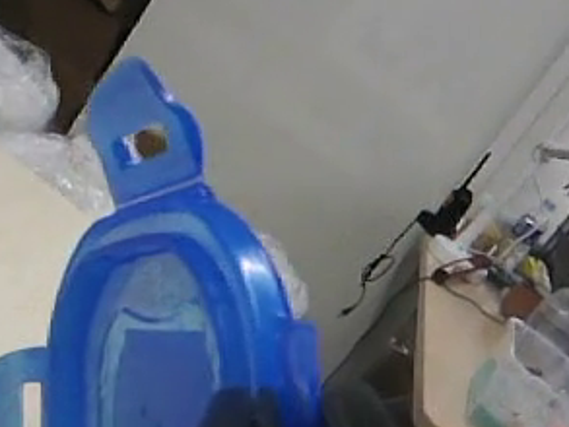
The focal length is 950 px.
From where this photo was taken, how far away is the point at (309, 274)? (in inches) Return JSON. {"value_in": 104.6}
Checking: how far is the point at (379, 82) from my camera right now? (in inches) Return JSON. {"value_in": 98.7}
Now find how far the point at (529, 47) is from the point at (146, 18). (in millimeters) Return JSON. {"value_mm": 1033}
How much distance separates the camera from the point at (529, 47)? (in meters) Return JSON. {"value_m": 2.402}
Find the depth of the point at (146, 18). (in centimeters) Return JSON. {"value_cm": 266.7}
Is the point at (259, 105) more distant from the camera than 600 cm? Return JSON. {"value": false}
